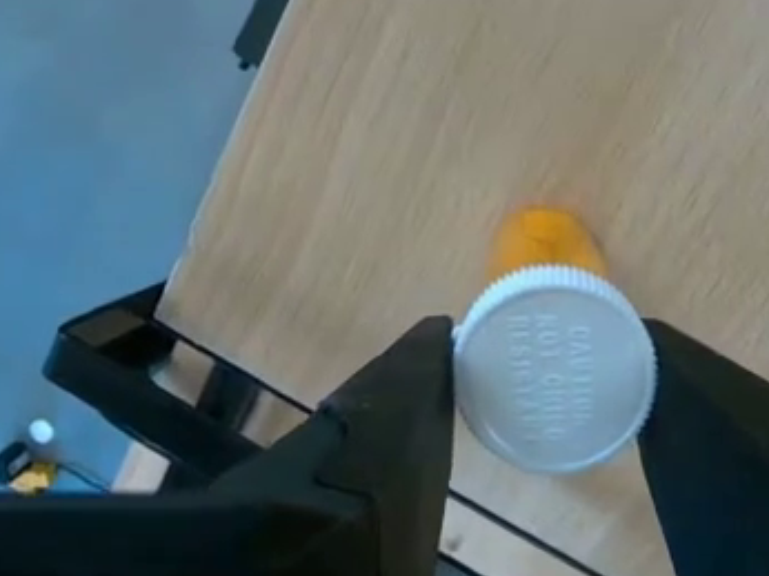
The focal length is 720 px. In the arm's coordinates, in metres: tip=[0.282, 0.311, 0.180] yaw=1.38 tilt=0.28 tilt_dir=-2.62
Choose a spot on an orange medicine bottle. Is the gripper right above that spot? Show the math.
Orange medicine bottle: at (545, 239)
Spot straight below the gripper: (555, 353)
Error right in the image ≈ -0.005 m
Error up in the image ≈ 0.013 m
Image right, in the arm's axes = (cos(yaw), sin(yaw)) = (cos(1.38), sin(1.38)) = (0.190, 0.982)
Image up, in the arm's axes = (-sin(yaw), cos(yaw)) = (-0.982, 0.190)
Move = error right × image right + error up × image up = -0.005 × (0.190, 0.982) + 0.013 × (-0.982, 0.190) = (-0.014, -0.002) m
Target = tip + move = (0.282, 0.311) + (-0.014, -0.002) = (0.268, 0.309) m
Distance to move = √((-0.014)² + (-0.002)²) = 0.014 m
Lined up (within 0.02 m)? 0.014 < 0.02, so yes
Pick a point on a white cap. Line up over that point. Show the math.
White cap: at (552, 370)
Spot straight below the gripper: (555, 353)
Error right in the image ≈ 0.002 m
Error up in the image ≈ 0.004 m
Image right, in the arm's axes = (cos(yaw), sin(yaw)) = (cos(1.38), sin(1.38)) = (0.190, 0.982)
Image up, in the arm's axes = (-sin(yaw), cos(yaw)) = (-0.982, 0.190)
Move = error right × image right + error up × image up = 0.002 × (0.190, 0.982) + 0.004 × (-0.982, 0.190) = (-0.004, 0.003) m
Target = tip + move = (0.282, 0.311) + (-0.004, 0.003) = (0.278, 0.314) m
Distance to move = √((-0.004)² + 0.003²) = 0.005 m
Already lined up (within 0.02 m)? 0.005 < 0.02, so yes
